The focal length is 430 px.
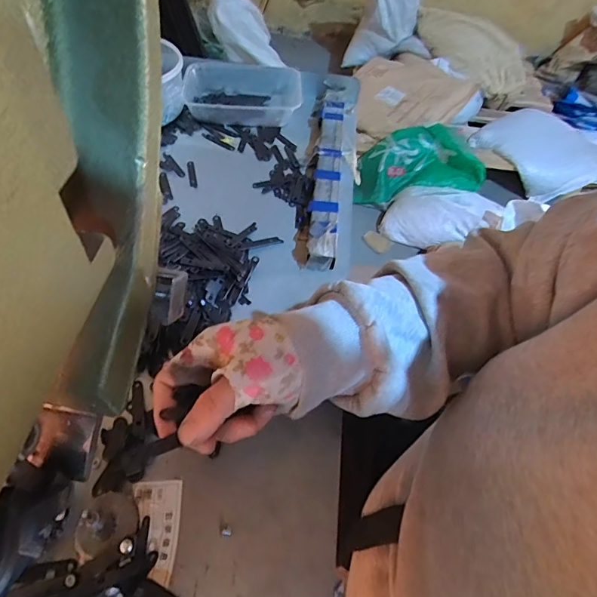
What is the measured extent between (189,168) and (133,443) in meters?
0.334

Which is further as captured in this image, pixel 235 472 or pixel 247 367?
pixel 235 472

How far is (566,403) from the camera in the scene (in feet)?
0.813

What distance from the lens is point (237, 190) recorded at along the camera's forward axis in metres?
0.504

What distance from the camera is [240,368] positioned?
257 mm

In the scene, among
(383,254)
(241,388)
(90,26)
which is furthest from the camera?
(383,254)

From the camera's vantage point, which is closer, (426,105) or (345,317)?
(345,317)

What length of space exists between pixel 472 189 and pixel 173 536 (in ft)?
5.596

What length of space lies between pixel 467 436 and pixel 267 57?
194.9 centimetres

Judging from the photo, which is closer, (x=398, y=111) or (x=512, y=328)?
(x=512, y=328)

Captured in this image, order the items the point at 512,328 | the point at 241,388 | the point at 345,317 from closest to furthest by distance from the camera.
1. the point at 241,388
2. the point at 345,317
3. the point at 512,328

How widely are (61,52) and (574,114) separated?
2572mm

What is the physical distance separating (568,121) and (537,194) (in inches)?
20.10

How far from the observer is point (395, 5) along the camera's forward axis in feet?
6.588

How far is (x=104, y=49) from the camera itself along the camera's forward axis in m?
0.130

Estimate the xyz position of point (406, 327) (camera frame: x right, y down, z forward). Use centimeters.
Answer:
(7.6, 2.0, 31.0)

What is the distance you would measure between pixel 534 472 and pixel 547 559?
0.127 ft

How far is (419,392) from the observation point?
0.331m

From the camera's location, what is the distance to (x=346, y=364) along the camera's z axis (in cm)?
28.8

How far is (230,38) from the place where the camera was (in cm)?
174.2

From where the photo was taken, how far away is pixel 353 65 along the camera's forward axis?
7.254ft

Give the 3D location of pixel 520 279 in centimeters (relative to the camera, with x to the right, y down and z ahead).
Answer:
(16.2, -1.4, 32.3)

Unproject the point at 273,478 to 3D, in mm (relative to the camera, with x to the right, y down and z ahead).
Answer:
(-19, 132, 322)
